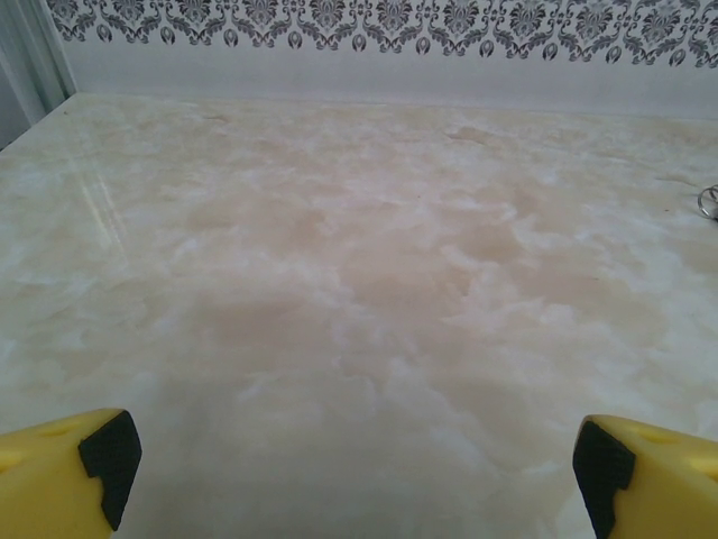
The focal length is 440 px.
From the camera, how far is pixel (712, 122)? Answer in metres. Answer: 0.40
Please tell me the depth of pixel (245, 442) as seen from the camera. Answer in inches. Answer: 7
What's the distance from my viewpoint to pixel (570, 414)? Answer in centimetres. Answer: 18
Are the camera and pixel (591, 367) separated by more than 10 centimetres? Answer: yes
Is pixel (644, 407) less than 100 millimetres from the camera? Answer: no
